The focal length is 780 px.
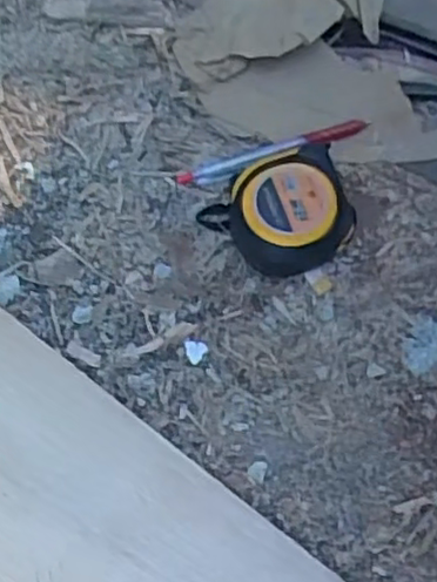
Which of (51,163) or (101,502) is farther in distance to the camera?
(51,163)

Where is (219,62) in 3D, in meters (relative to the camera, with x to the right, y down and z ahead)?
(-0.001, -0.165, 0.578)

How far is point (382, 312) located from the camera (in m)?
0.531

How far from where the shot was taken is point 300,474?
49.5 centimetres

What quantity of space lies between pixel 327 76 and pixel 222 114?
0.271 ft

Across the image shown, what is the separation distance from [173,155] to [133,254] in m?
0.082

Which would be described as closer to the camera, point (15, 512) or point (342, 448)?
point (15, 512)

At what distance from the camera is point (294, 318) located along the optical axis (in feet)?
1.738

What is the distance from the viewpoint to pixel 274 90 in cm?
58.1

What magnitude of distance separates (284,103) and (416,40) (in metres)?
0.114

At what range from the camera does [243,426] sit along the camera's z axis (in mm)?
500

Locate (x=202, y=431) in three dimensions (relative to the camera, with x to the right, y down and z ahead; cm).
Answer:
(-1.0, 9.0, 49.5)

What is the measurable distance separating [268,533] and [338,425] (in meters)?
0.086

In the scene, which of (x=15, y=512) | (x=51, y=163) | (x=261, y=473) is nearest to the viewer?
(x=15, y=512)

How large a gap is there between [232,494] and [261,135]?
26.0 centimetres

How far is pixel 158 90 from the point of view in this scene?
578 millimetres

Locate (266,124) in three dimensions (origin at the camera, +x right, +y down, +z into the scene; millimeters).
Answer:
(33, -119, 577)

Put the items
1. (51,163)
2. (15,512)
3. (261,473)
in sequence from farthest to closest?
(51,163) > (261,473) > (15,512)

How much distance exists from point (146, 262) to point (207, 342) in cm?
7.0

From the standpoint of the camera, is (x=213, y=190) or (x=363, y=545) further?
(x=213, y=190)

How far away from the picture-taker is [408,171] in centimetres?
57.1

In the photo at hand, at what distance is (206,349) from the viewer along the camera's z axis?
0.517 metres

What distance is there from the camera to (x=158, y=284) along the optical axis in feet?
1.738
